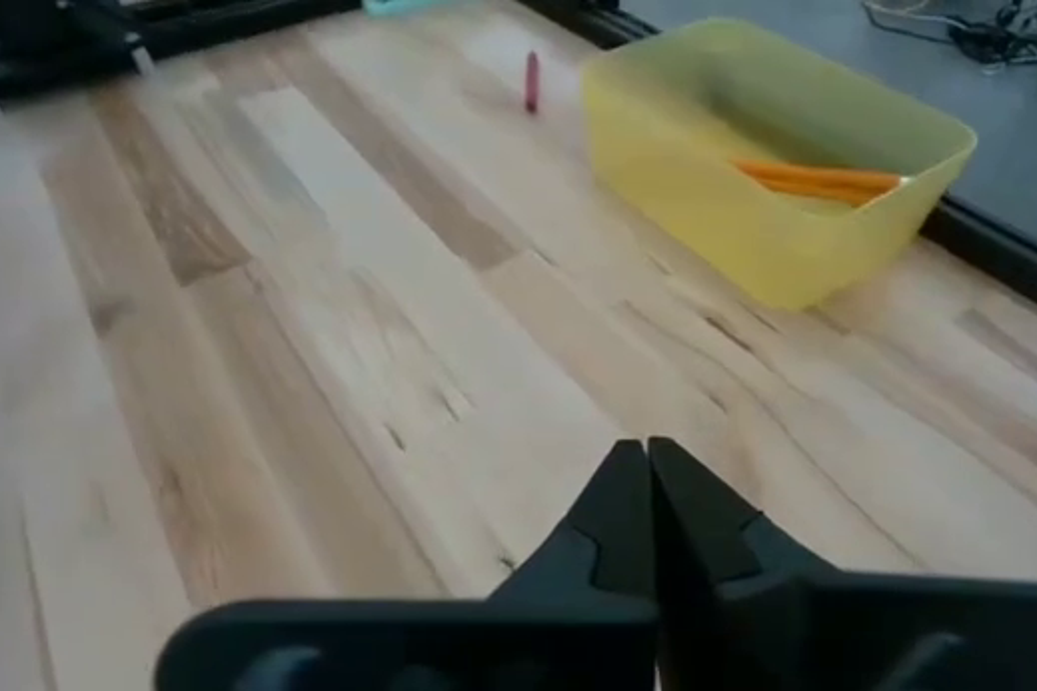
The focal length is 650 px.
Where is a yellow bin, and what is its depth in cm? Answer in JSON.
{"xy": [708, 96], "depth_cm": 44.3}
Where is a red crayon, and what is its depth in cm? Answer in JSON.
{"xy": [534, 62], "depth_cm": 50.7}
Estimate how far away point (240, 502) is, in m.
0.265
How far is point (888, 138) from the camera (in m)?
0.362
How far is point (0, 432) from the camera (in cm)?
28.6
